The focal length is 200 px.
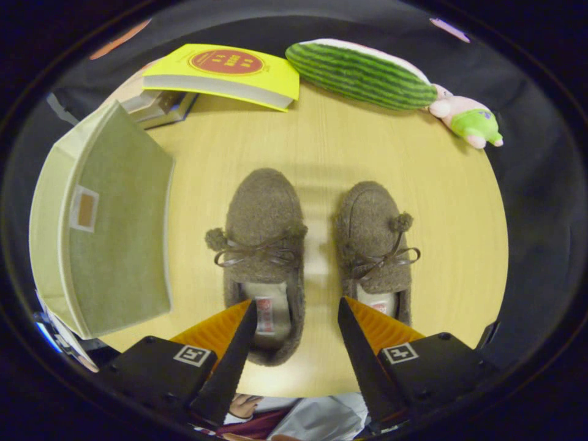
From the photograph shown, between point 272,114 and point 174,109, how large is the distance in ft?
0.610

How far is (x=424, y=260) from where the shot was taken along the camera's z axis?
23.6 cm

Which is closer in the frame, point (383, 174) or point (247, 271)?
point (247, 271)

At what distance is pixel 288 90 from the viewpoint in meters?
0.257

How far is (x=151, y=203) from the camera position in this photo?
201 millimetres

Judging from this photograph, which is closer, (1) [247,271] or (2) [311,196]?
(1) [247,271]

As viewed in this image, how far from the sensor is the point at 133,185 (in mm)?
163

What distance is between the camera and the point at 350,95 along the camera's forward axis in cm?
28.3

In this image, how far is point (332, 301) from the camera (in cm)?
21.6

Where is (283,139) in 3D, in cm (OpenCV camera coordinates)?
(-1.5, -14.1, 27.7)

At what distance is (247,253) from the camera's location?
0.172 meters

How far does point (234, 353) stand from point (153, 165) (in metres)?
0.256

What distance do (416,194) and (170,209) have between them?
369 millimetres

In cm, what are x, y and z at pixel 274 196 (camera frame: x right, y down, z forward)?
(-2.0, -2.8, 19.5)

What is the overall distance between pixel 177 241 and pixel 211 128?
216 millimetres

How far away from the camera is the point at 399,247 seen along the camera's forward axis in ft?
0.582

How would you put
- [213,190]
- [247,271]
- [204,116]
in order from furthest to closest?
[204,116]
[213,190]
[247,271]

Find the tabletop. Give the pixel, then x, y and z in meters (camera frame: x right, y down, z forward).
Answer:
(320, 147), at (0.039, -0.127, 0.277)
